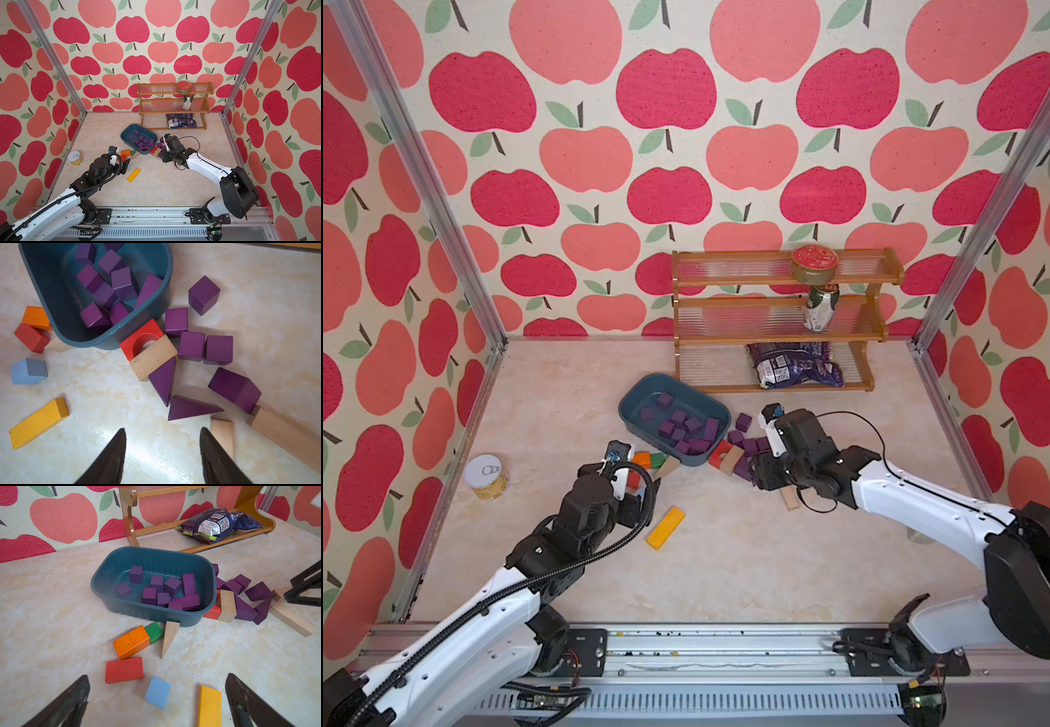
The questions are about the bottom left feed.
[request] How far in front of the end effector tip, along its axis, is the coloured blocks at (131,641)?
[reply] Approximately 0.116 m.
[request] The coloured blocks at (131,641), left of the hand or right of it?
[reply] Going by the photo, left.
